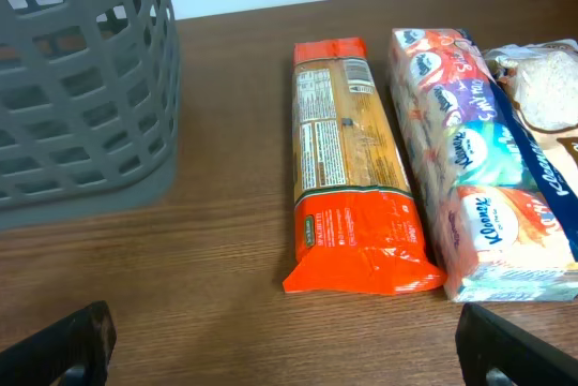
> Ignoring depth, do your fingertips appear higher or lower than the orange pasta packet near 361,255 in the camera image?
Lower.
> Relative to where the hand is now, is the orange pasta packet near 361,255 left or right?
Right.
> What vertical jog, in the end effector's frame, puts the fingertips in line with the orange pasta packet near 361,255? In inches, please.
Down 2.1 in.
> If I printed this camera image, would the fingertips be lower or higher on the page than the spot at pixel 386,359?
Higher.
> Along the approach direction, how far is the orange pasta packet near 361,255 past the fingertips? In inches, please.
4.2 in.
